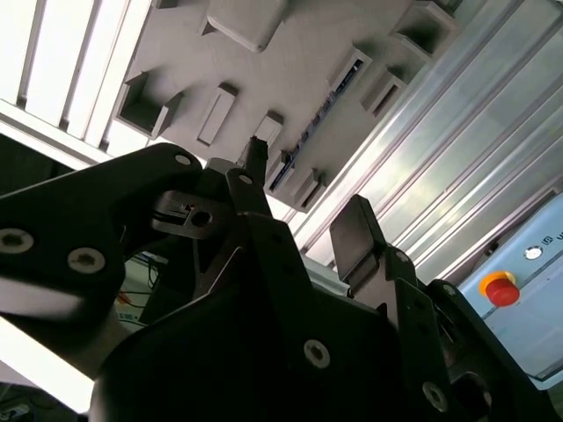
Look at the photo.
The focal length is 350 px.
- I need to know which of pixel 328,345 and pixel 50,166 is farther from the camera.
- pixel 50,166
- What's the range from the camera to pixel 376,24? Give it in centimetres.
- 27.2cm
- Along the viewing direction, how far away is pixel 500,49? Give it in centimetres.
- 28.3cm
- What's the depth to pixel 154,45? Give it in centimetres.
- 28.6cm
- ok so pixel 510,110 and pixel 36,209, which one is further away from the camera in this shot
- pixel 510,110
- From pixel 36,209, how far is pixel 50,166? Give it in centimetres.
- 139.7cm
